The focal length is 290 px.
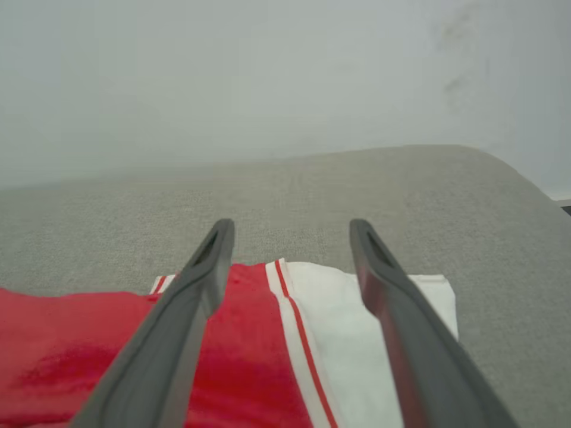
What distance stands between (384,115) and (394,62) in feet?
0.31

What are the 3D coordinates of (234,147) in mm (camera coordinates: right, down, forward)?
(-101, -135, 581)

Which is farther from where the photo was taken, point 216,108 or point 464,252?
point 216,108

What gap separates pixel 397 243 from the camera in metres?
0.25

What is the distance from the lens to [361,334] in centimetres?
19.5

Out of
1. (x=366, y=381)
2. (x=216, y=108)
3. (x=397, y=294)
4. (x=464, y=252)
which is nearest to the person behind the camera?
(x=397, y=294)

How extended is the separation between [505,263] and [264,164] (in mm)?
288

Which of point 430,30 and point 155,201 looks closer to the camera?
point 155,201

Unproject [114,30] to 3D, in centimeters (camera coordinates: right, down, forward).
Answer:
(-27.3, -29.5, 45.0)

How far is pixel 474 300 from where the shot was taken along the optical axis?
208 mm

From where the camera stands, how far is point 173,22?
1.468ft

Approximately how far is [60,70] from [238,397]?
595 mm

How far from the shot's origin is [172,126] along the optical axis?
552 millimetres

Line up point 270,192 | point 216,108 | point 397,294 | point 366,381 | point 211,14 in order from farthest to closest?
point 216,108 → point 211,14 → point 270,192 → point 366,381 → point 397,294

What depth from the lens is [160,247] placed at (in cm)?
27.3

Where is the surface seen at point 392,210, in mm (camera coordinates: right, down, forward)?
(108, -4, 290)

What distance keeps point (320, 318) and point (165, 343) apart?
15.5 centimetres

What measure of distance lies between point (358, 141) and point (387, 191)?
295 millimetres

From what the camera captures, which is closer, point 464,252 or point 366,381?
point 366,381

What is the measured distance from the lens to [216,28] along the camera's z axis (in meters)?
0.45

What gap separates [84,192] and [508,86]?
730mm

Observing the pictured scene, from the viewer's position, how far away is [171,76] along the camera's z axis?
497 millimetres

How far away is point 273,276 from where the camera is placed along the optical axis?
23.0 cm
